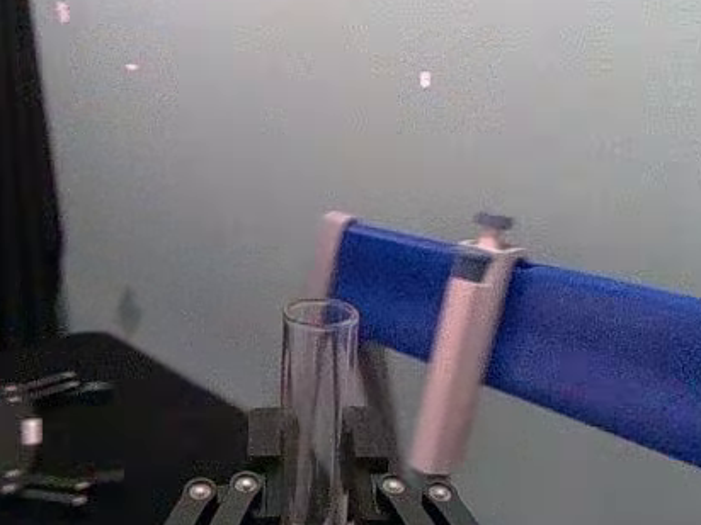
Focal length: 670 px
Q: What is the depth value of pixel (395,311)? I need it in inches.
A: About 16.1 in from the camera.
Q: For this image, is pixel (278,321) less than 57 in away from the camera? (Y/N)
A: Y
Q: How far does pixel (395,311) sit from pixel (577,425)? I need it in inches.
A: Best guess: 6.4 in.
